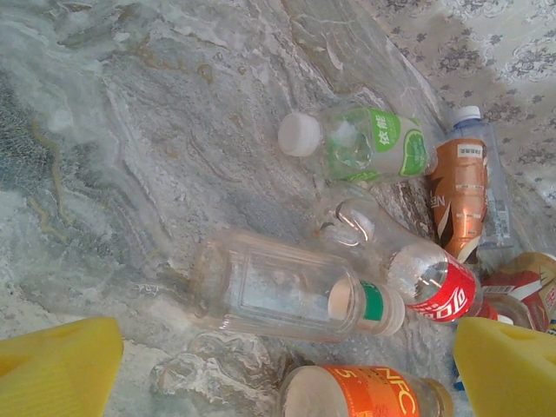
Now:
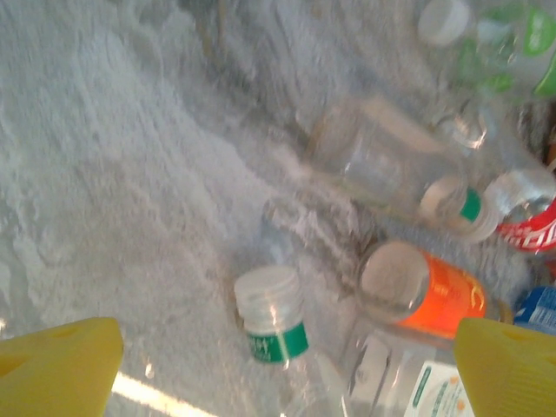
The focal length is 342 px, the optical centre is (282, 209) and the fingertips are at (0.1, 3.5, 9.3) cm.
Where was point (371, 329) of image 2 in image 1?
out of view
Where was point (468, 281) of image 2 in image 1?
[393, 384]
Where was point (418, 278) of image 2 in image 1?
[336, 412]
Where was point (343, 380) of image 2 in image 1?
out of view
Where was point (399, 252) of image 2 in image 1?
[311, 382]
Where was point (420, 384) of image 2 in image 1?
out of view
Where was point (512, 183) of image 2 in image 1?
[406, 261]
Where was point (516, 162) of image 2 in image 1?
[402, 241]
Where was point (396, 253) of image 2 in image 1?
[309, 383]
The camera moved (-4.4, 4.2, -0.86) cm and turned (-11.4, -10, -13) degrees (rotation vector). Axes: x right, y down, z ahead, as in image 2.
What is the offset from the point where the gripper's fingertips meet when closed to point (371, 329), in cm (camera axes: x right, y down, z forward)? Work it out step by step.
Same point in image 1: out of view, so can't triangulate
Depth ≈ 26.3 cm
Right of the camera = (x - centre x) · depth / focal length = (371 - 282) · 26.3 / 342 = 6.8 cm
Down from the camera = (y - centre y) · depth / focal length = (329 - 209) · 26.3 / 342 = 9.2 cm
Offset = (right, down, depth) - fingertips = (6.8, 9.2, 26.3) - (0.1, 3.5, 9.3) = (6.7, 5.7, 17.0) cm
Between the fingers? no
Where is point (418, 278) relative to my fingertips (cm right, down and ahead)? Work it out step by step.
Same point in image 1: (336, 412)
Lens distortion: small
With the camera's turn undone = (336, 412) rotated by (11.4, 10, 13) degrees = (353, 346)
Disparity in y = 346 - 278 = 68 px
Pixels from centre = 346 - 209 = 137 px
Depth = (focal length · move down - pixels from centre · move ahead) / disparity = (342 · 4.2 - 137 · (-0.86)) / 68 = (1436.4 - (-117.82)) / 68 = 1554.22 / 68 = 22.9 cm
Right of the camera = (x - centre x) · depth / focal length = (418 - 282) · 22.9 / 342 = 9.1 cm
Down from the camera = (y - centre y) · depth / focal length = (278 - 209) · 22.9 / 342 = 4.6 cm
Offset = (right, down, depth) - fingertips = (9.1, 4.6, 22.9) - (0.1, 3.5, 9.3) = (9.0, 1.1, 13.6) cm
Between the fingers? no
